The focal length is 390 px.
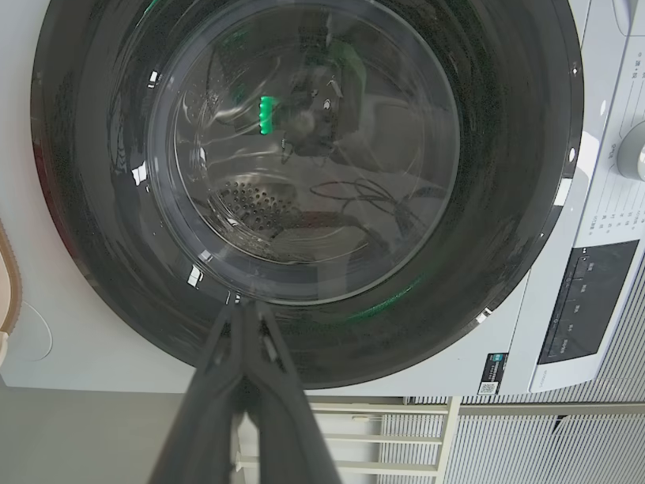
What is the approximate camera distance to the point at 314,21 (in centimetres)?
31.8

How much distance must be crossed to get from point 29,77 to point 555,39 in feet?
1.374

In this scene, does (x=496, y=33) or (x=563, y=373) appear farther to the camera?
(x=563, y=373)

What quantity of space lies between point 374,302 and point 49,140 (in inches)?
13.15

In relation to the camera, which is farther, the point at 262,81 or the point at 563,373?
the point at 563,373

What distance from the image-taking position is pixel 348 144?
1.177 ft

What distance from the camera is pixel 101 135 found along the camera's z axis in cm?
30.0

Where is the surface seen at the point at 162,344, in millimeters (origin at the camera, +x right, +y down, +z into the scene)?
(-169, 110, 387)

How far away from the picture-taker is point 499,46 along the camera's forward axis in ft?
0.998

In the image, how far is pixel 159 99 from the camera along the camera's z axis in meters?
0.323

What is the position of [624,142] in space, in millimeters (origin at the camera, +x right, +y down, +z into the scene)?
(253, -84, 364)

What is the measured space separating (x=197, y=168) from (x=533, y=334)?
1.290 feet

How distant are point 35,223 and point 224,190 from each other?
0.205 meters

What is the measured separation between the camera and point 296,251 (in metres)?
0.397

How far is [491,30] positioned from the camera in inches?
11.84

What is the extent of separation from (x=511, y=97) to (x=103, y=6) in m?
0.314

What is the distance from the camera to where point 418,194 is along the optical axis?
36.8 centimetres

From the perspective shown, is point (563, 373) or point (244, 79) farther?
point (563, 373)

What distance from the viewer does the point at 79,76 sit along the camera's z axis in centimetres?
27.7

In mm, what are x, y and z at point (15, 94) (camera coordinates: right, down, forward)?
(-276, -135, 303)

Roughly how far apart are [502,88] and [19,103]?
1.343ft
